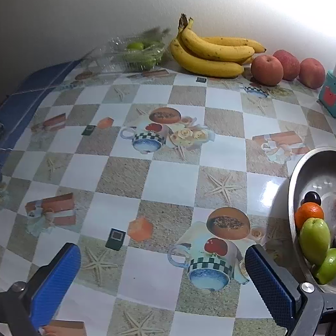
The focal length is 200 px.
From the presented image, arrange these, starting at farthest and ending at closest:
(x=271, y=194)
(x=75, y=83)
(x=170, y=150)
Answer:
(x=75, y=83)
(x=170, y=150)
(x=271, y=194)

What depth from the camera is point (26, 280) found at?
0.188 metres

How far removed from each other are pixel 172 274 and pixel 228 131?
0.741 ft

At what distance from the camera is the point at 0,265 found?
0.649 feet

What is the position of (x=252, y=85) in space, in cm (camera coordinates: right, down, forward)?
(18.1, -18.0, 37.4)

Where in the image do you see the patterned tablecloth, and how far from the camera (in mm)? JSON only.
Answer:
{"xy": [158, 172], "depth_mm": 270}

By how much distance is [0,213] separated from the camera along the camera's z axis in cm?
25.0

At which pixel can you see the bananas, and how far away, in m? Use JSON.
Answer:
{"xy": [209, 51], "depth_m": 0.361}

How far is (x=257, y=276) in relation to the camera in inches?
3.33

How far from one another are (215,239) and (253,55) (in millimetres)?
394

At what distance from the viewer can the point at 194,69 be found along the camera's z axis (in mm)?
394

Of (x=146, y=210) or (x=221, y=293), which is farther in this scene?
(x=146, y=210)

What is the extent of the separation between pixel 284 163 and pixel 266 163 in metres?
0.032

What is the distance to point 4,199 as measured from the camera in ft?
0.871

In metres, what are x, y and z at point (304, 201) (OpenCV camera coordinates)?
(0.185, 0.040, 0.219)

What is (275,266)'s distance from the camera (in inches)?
3.02

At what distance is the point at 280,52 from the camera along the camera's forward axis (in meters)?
0.367

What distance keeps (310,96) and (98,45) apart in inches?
23.78

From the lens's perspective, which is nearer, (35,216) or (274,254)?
(274,254)
